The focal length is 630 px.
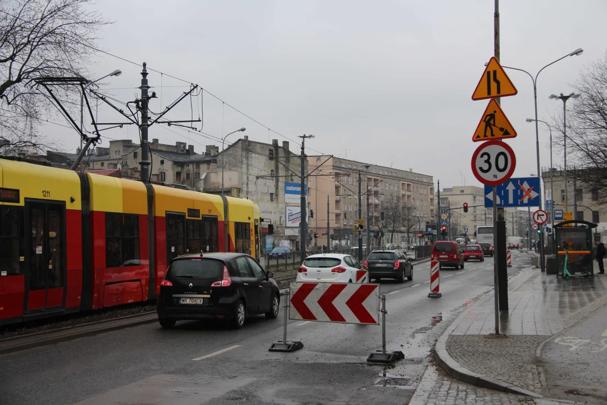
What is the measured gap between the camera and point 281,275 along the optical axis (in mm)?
31641

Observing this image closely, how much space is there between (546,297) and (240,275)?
385 inches

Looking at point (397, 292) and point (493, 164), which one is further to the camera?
point (397, 292)

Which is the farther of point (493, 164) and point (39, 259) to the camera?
point (39, 259)

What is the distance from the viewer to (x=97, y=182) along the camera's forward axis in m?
14.6

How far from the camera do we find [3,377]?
7.94 m

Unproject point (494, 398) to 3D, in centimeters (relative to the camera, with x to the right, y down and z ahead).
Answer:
(198, 203, 656)

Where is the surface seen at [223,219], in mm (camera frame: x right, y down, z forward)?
(-2677, 554, 21219)

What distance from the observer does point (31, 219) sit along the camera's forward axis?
12.3 metres

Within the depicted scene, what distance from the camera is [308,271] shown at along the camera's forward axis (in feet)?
66.9

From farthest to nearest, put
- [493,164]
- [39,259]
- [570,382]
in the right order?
[39,259]
[493,164]
[570,382]

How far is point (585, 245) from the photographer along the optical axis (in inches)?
1041

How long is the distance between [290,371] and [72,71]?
14578 millimetres

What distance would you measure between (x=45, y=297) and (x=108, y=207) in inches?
122

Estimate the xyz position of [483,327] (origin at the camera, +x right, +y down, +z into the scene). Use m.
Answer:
(3.37, 2.33, 11.88)

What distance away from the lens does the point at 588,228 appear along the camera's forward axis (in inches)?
1025

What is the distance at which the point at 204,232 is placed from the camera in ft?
64.8

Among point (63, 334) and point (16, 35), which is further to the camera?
point (16, 35)

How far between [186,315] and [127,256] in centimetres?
377

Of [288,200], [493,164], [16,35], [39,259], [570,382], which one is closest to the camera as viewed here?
[570,382]

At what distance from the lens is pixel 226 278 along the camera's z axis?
494 inches

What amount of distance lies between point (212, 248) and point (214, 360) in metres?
11.1

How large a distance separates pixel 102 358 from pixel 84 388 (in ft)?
7.02
